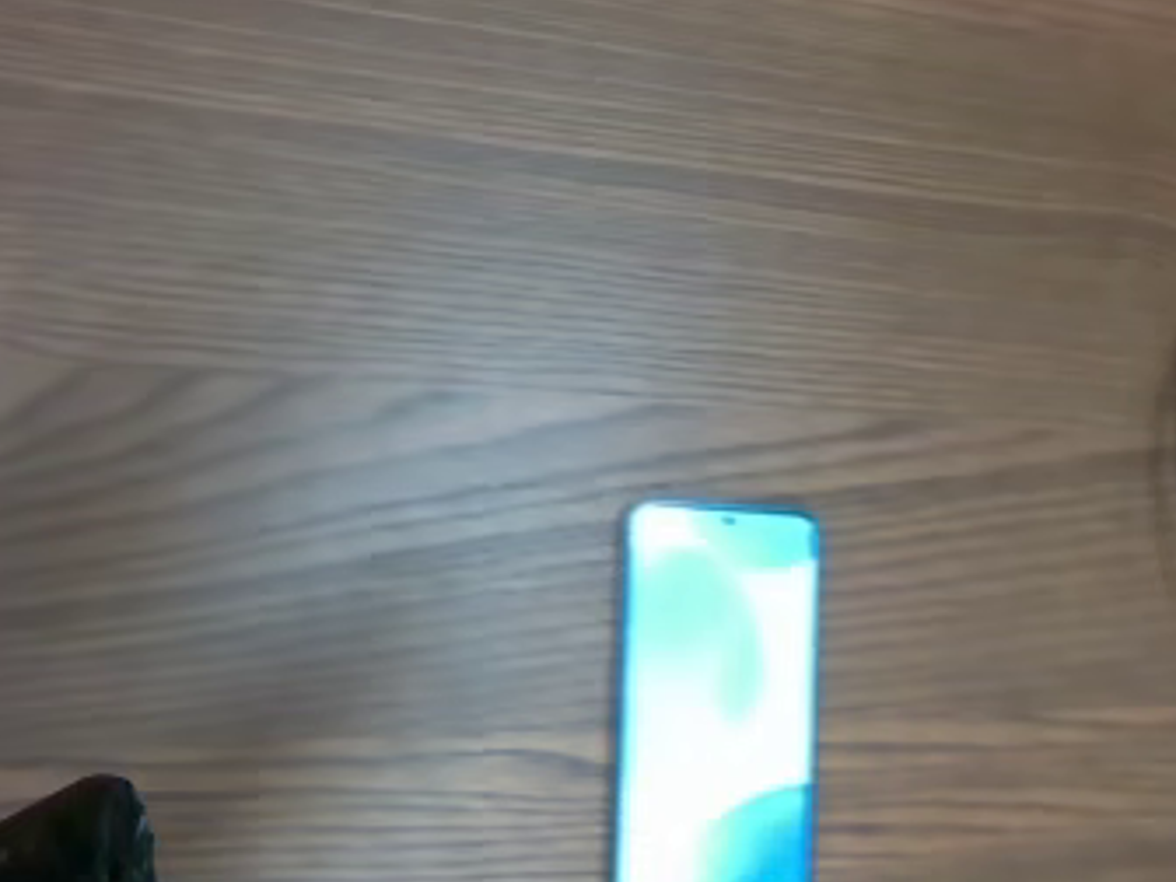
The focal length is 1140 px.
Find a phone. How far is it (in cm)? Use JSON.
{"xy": [719, 561], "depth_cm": 41.9}
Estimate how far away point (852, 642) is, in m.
0.444
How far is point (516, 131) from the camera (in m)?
0.419
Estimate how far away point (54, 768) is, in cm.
34.3
